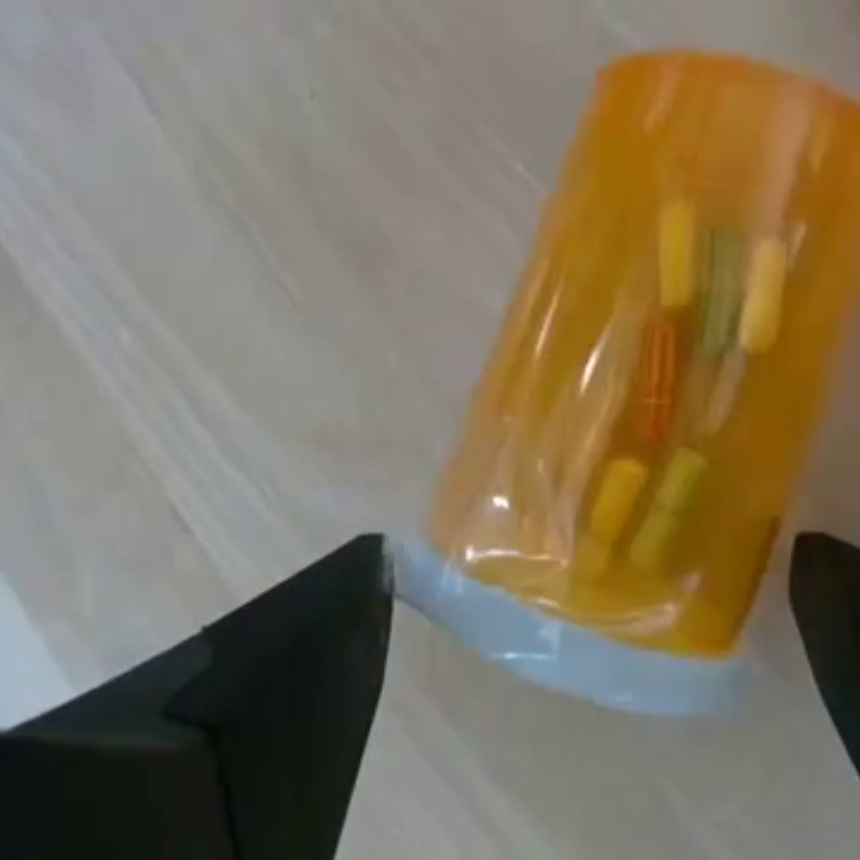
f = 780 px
**How far must I translate sideways so my jaws align with the small pill bottle located at (584, 562)? Answer in centimeters.**
0.4 cm left

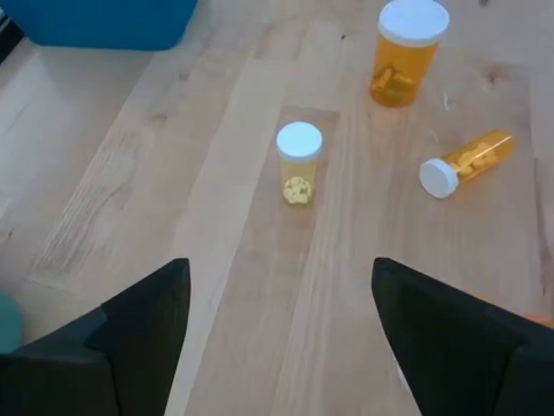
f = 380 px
**How far must I translate sideways so my jaws align with the pale orange medicine bottle located at (413, 19)? Answer in centimeters.**
10.1 cm right

